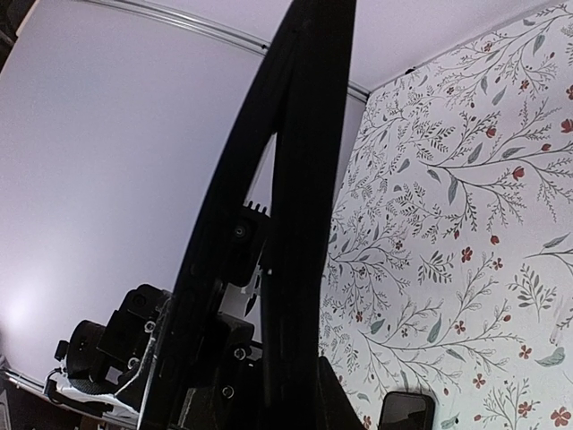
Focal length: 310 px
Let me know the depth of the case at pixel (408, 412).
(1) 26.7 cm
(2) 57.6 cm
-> (1) 26.7 cm
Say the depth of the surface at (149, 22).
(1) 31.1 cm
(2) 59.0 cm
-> (2) 59.0 cm
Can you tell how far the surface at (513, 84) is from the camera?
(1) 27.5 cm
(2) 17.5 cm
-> (1) 27.5 cm
